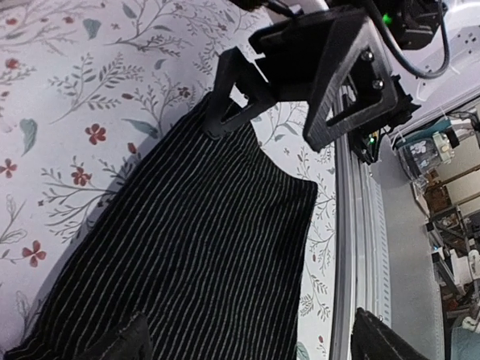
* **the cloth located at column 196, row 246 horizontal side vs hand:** Left
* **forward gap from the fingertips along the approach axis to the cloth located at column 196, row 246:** 0.09 meters
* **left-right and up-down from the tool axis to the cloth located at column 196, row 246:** Left: 0.04 meters, then down: 0.03 meters
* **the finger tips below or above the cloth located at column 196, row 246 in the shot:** Below
